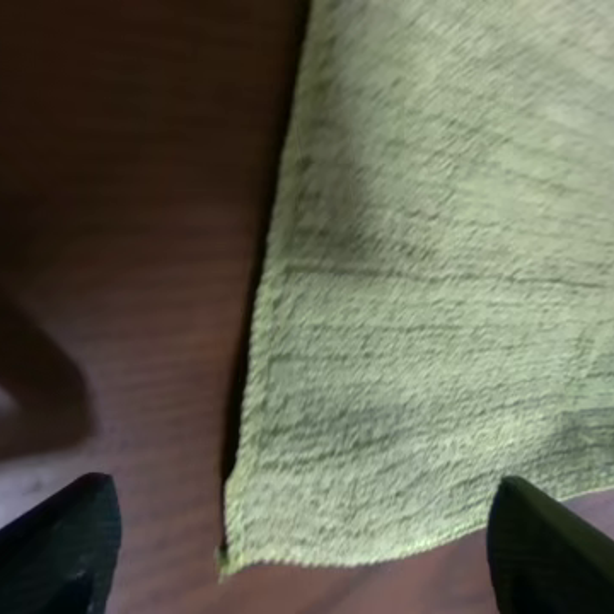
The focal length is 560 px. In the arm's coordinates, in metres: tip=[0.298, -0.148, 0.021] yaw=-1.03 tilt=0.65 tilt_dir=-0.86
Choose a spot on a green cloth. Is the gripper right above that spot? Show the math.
Green cloth: pixel (543, 316)
Going straight down, the gripper lands at: (205, 423)
Offset right in the picture ≈ 0.125 m
Offset up in the picture ≈ -0.002 m
Picture right, in the arm's axes = (cos(yaw), sin(yaw)) = (cos(-1.03), sin(-1.03)) = (0.515, -0.857)
Picture up, in the arm's axes = (-sin(yaw), cos(yaw)) = (0.857, 0.515)
Move = offset right × picture right + offset up × picture up = 0.125 × (0.515, -0.857) + (-0.002) × (0.857, 0.515) = (0.063, -0.108) m
Target = tip + move = (0.298, -0.148) + (0.063, -0.108) = (0.361, -0.256) m
Length of the move = √(0.063² + (-0.108)²) = 0.125 m
Lined up (within 0.02 m)? 0.125 ≥ 0.02, so no
